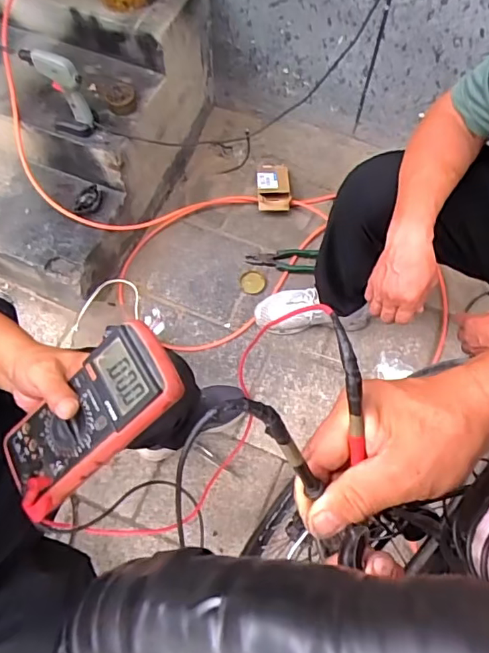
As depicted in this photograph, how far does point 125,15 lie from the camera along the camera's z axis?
3.426 ft

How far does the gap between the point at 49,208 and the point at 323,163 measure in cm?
74.8

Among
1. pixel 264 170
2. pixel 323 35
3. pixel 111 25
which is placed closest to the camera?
pixel 111 25

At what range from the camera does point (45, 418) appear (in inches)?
18.75

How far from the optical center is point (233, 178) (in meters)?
1.432

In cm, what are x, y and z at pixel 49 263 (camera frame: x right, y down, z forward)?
(-42.1, -13.5, 111.6)

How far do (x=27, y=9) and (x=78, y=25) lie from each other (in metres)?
0.125

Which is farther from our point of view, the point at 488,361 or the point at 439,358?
the point at 439,358

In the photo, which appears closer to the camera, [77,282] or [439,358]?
[77,282]

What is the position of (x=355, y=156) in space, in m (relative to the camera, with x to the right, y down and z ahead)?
(0.312, -0.479, 1.459)

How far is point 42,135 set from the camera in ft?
3.666

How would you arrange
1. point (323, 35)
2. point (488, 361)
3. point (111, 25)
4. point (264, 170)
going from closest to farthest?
point (488, 361) < point (111, 25) < point (323, 35) < point (264, 170)

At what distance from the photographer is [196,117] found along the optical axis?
140.1 cm

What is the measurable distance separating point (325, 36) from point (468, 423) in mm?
1153

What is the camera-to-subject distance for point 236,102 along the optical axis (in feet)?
4.720

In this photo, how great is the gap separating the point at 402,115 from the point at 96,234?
816 millimetres

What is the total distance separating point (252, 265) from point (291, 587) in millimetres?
1241

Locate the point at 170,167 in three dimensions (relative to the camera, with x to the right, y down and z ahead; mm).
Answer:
(-192, -414, 1346)

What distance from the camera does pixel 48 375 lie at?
46.2 cm

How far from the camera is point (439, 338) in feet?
4.205

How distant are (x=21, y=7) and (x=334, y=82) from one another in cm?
72.7

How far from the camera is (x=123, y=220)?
1.203 m
